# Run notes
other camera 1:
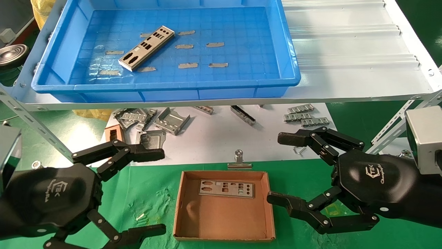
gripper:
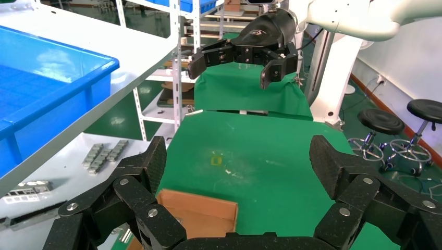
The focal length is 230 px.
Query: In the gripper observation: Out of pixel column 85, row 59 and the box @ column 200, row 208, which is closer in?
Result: Pixel column 85, row 59
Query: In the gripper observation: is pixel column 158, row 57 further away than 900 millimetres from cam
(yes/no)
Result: No
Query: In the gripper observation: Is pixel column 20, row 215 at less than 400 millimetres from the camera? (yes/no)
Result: No
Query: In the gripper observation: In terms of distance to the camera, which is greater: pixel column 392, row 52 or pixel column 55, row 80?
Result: Pixel column 392, row 52
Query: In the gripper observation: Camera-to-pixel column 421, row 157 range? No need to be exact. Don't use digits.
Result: Two thousand one hundred forty-four millimetres
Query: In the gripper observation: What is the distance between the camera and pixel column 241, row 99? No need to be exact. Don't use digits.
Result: One thousand four hundred ninety-three millimetres
